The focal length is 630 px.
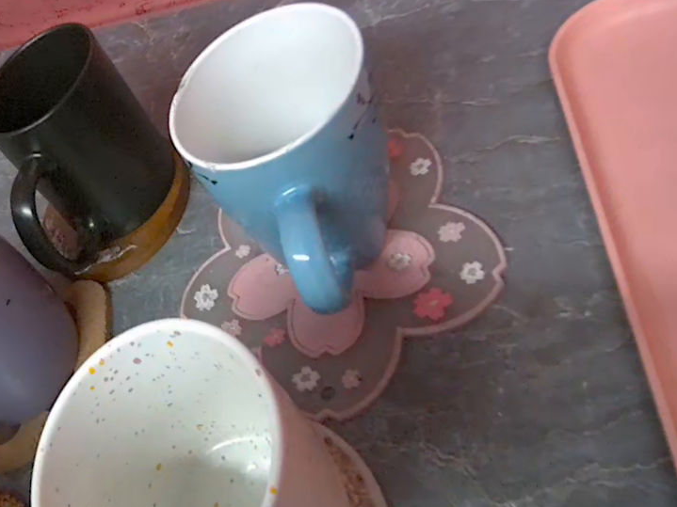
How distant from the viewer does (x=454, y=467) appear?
0.890 ft

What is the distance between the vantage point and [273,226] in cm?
26.3

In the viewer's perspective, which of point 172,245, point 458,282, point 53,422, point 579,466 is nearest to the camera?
point 53,422

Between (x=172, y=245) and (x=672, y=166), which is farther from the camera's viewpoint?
(x=172, y=245)

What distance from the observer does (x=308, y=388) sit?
300mm

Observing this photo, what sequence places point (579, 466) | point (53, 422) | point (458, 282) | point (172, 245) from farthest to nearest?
point (172, 245) > point (458, 282) > point (579, 466) > point (53, 422)

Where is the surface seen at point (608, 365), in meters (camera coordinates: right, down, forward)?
(0.093, 0.039, 0.279)

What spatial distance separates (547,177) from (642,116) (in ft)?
0.142

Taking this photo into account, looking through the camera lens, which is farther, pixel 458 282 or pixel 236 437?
pixel 458 282

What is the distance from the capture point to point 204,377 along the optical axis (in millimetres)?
237

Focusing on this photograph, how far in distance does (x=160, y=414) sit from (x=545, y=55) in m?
0.257

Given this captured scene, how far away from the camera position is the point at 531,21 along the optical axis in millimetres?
386

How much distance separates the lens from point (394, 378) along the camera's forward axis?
296 millimetres

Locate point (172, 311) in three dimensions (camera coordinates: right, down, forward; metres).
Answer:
(-0.093, 0.031, 0.346)

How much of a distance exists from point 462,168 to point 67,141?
0.199 meters

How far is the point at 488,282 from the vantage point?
0.306 meters

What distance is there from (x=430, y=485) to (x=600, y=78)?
0.196 meters

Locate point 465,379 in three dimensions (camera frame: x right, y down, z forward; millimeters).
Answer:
(46, 48, 288)

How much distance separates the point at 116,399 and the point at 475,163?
0.679ft

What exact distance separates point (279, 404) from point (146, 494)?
0.339 feet

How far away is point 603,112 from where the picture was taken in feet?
1.105

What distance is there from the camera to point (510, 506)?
10.23 inches

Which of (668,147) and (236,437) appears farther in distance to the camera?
(668,147)
